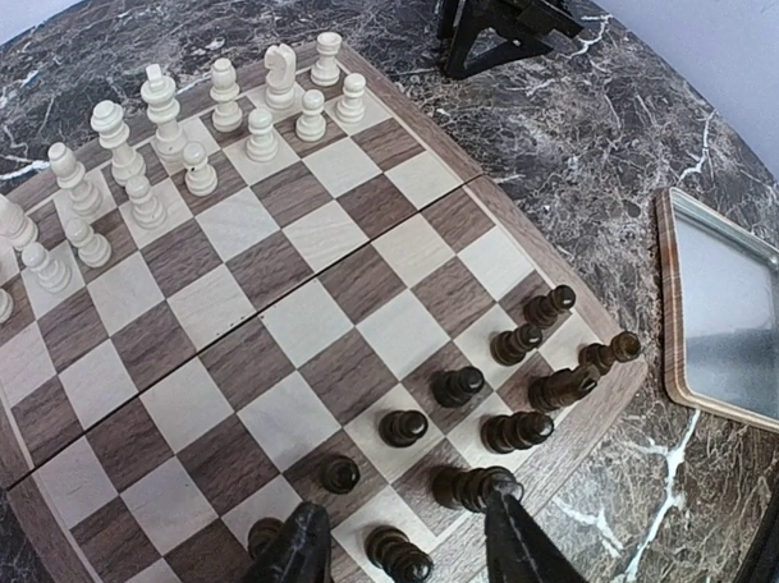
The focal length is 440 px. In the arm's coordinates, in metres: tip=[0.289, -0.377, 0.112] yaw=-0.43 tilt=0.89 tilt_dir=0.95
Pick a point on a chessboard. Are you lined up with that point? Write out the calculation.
Chessboard: pixel (320, 320)
Where the gripper would land, going straight down: (365, 503)
Gap right in the image ≈ -0.021 m
Gap up in the image ≈ 0.074 m
Image right, in the arm's axes = (cos(yaw), sin(yaw)) = (cos(-0.43), sin(-0.43)) = (0.909, -0.417)
Image up, in the arm's axes = (-sin(yaw), cos(yaw)) = (0.417, 0.909)
Move = gap right × image right + gap up × image up = -0.021 × (0.909, -0.417) + 0.074 × (0.417, 0.909) = (0.012, 0.076) m
Goal = tip + move = (0.289, -0.377) + (0.012, 0.076) = (0.301, -0.301) m
Distance to move = √(0.012² + 0.076²) = 0.077 m
Lined up (within 0.02 m)? 0.077 ≥ 0.02, so no
